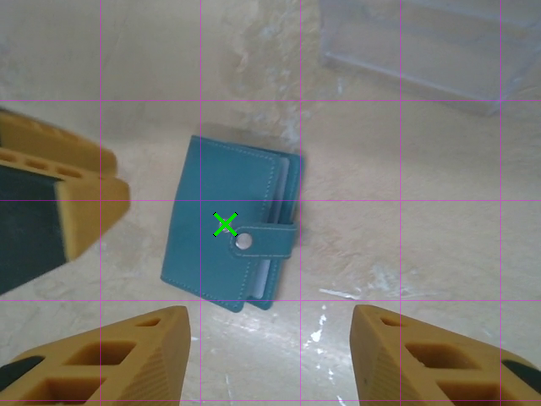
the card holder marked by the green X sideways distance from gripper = left 3.0 centimetres
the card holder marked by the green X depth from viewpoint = 21.8 centimetres
